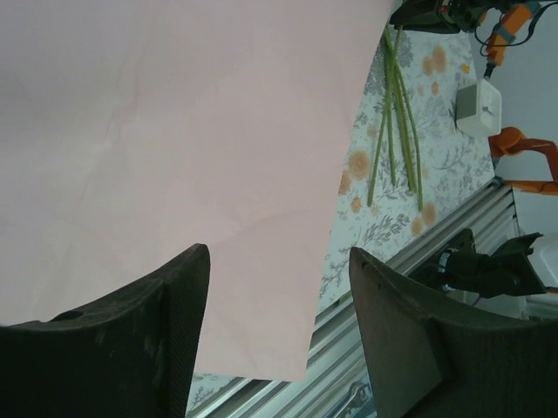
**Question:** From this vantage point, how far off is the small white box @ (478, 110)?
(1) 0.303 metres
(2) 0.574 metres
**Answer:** (2) 0.574 metres

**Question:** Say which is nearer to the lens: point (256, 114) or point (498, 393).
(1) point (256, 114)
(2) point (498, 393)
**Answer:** (2) point (498, 393)

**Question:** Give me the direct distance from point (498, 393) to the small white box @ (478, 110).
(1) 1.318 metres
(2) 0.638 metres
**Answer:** (2) 0.638 metres

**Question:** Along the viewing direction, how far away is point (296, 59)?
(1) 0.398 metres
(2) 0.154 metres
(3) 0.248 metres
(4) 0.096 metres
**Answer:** (1) 0.398 metres

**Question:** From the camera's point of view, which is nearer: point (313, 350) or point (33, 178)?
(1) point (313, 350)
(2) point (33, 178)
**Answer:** (2) point (33, 178)

